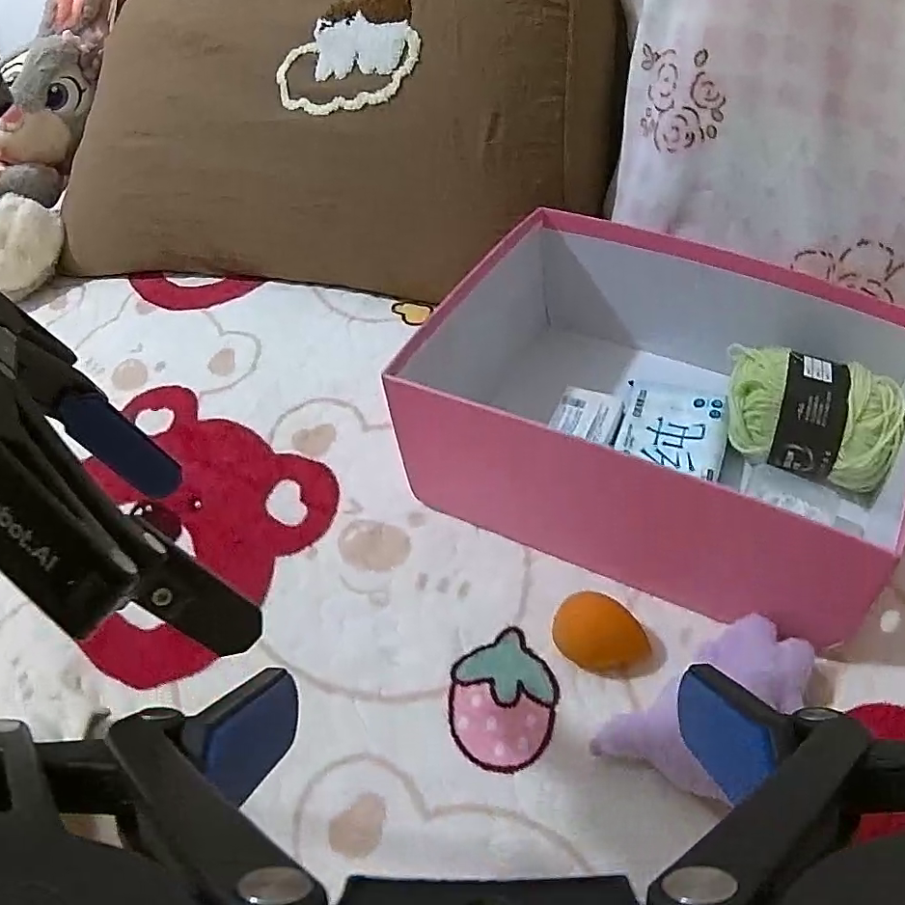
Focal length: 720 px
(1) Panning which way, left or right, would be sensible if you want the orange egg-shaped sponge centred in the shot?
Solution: right
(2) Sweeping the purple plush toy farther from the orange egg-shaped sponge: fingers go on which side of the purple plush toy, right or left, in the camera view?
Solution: left
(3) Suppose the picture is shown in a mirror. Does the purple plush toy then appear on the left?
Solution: yes
